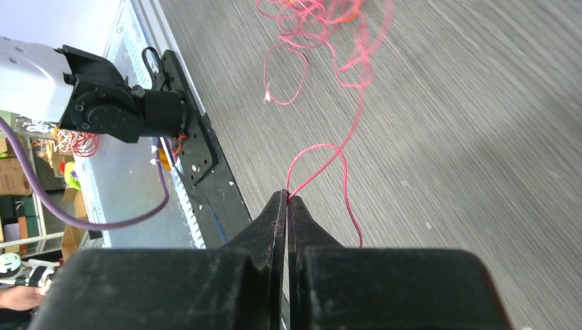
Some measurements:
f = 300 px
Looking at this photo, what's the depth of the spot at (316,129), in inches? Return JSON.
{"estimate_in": 10.8}
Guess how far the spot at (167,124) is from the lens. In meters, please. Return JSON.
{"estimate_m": 0.381}
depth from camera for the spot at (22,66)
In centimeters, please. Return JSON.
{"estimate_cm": 25.5}
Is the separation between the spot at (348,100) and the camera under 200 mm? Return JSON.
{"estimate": false}
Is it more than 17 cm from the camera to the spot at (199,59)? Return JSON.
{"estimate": true}
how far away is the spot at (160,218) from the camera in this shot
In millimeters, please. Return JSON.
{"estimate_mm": 489}
